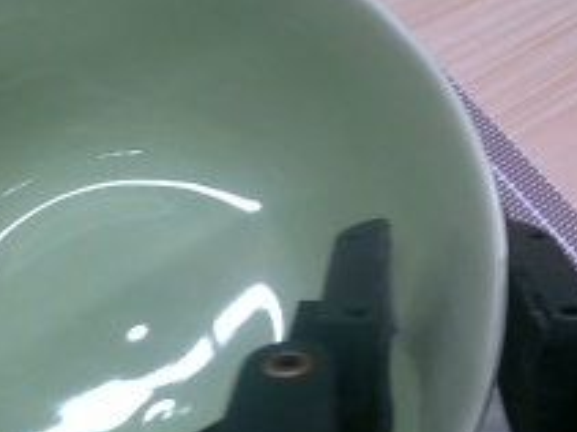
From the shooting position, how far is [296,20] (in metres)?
0.123

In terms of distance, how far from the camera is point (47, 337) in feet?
0.458

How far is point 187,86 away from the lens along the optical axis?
154mm

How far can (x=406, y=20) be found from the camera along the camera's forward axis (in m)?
0.206

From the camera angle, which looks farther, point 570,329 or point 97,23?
point 97,23

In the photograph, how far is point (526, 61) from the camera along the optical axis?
0.203 meters

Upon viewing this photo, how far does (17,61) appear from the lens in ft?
0.452

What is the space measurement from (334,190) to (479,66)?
84 millimetres

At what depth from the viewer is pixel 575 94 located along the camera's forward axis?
0.199 metres

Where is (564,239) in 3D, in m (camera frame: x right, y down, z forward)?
(0.085, 0.007, 0.171)

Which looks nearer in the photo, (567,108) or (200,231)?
(200,231)

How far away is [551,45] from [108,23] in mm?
156

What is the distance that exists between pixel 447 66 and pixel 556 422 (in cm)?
15.2

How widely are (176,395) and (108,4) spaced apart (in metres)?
0.086

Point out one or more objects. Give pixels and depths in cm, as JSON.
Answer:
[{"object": "green bowl", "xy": [77, 179], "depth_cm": 16.0}]

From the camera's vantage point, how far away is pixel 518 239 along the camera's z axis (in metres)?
0.091

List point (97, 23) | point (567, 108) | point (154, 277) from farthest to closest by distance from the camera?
point (567, 108) > point (154, 277) > point (97, 23)

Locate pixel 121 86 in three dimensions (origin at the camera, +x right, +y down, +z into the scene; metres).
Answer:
(-0.039, -0.031, 0.152)
